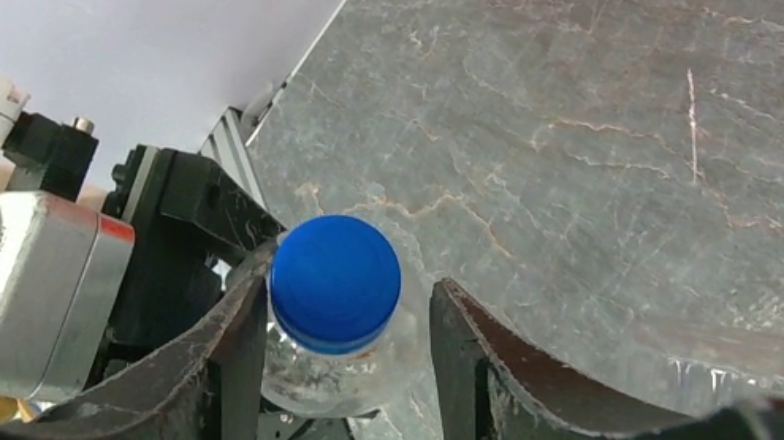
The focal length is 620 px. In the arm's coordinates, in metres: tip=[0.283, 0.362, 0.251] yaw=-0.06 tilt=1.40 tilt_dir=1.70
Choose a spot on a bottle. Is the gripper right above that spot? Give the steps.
Bottle: at (692, 369)
Spot straight below the gripper: (348, 290)
Offset right in the image ~ 0.001 m
Offset up in the image ~ 0.010 m (as if seen from straight overhead; perspective puts the point's pixel below the landing spot)
Image right, in the arm's axes = (cos(yaw), sin(yaw)) = (cos(-0.06), sin(-0.06)) = (0.998, -0.060)
Image up, in the arm's axes = (-sin(yaw), cos(yaw)) = (0.060, 0.998)
Move = offset right * image right + offset up * image up = 0.001 * (0.998, -0.060) + 0.010 * (0.060, 0.998) = (0.002, 0.010) m
New position = tip + move = (0.283, 0.362) + (0.002, 0.010) = (0.285, 0.372) m
Length of the move = sqrt(0.002**2 + 0.010**2) = 0.010 m
Lined up (within 0.02 m)? 0.010 < 0.02, so yes
